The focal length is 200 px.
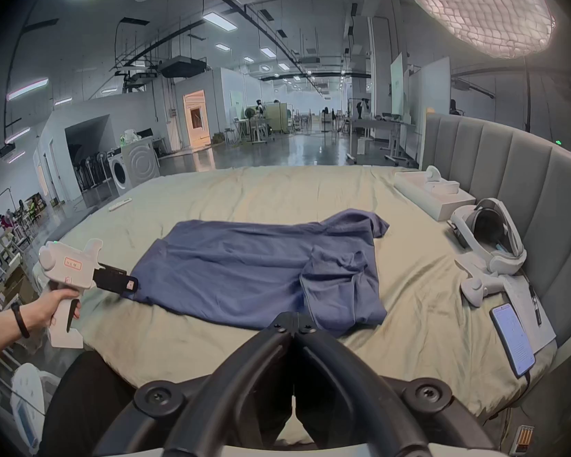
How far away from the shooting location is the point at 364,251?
15.46 inches

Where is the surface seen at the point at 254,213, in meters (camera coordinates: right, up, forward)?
(-0.096, 0.048, 0.605)

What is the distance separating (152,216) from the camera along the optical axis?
0.673 metres

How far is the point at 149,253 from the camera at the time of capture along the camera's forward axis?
0.453 m

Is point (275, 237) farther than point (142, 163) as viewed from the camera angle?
No

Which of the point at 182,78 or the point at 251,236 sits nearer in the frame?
the point at 251,236

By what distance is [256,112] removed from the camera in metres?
6.044

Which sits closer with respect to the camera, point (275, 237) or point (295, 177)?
point (275, 237)

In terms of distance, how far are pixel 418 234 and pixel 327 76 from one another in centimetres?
725.7

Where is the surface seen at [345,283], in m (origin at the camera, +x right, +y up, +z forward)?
(0.097, -0.089, 0.299)

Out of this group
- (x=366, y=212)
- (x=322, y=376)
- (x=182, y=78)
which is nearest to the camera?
(x=322, y=376)

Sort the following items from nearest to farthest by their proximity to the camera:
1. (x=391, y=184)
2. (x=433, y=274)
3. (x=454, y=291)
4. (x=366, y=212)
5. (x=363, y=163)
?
(x=454, y=291) → (x=433, y=274) → (x=366, y=212) → (x=391, y=184) → (x=363, y=163)

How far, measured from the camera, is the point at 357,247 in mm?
407

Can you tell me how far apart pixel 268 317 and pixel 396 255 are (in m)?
0.305

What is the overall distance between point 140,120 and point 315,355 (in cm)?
826.2

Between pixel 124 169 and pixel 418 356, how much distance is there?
124.35 inches

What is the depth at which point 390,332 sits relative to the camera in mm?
245

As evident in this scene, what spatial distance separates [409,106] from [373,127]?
130.4cm

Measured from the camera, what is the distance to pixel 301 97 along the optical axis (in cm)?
588.8

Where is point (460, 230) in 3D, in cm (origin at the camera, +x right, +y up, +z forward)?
(46.3, -0.2, 38.2)

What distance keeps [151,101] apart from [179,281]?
8308 millimetres

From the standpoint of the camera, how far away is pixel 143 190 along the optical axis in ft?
3.500

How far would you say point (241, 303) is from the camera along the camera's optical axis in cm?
32.0
